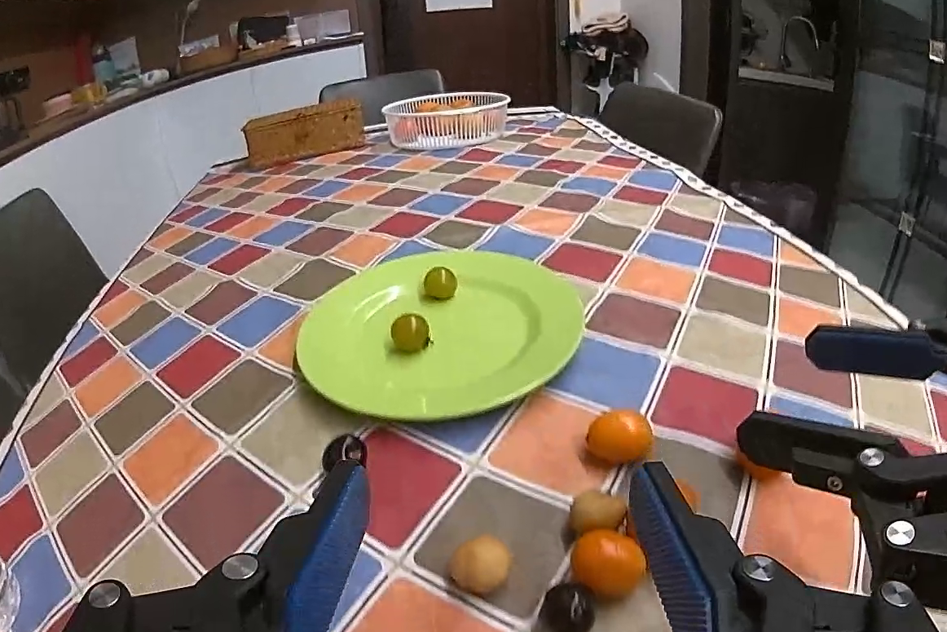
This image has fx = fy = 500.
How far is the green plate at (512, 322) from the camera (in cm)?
37.0
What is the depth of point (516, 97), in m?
2.40
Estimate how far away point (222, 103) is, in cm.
162.6
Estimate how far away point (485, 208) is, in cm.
61.3
